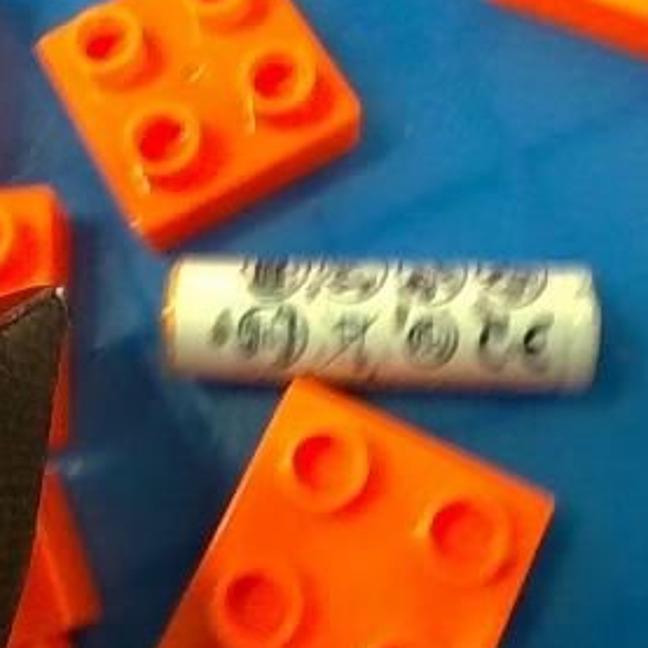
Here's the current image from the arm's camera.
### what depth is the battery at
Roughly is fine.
106 mm

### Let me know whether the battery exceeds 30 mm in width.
no

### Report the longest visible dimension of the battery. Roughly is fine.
51 mm

